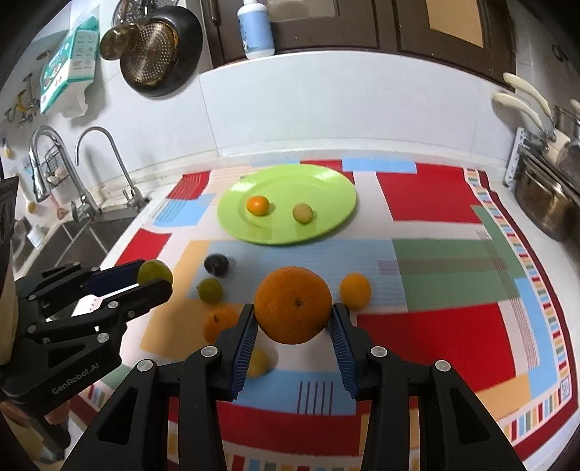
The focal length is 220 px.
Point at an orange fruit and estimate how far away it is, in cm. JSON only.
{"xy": [293, 304], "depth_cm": 9.8}
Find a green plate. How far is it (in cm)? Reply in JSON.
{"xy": [286, 185], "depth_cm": 38.3}
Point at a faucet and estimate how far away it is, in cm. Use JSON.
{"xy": [136, 201], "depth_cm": 44.1}
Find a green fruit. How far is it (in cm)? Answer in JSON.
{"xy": [210, 291], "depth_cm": 22.5}
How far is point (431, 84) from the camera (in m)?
0.276
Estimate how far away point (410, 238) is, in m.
0.270
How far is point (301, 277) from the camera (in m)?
0.104
